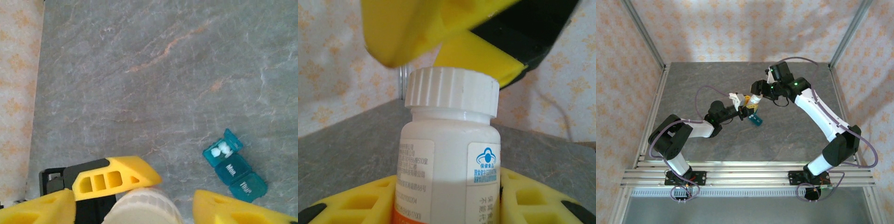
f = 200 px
**Of the ribbed cap seen at <142, 221> and the containers seen at <236, 168>, which is nearer to your fingertips?**
I'd say the ribbed cap.

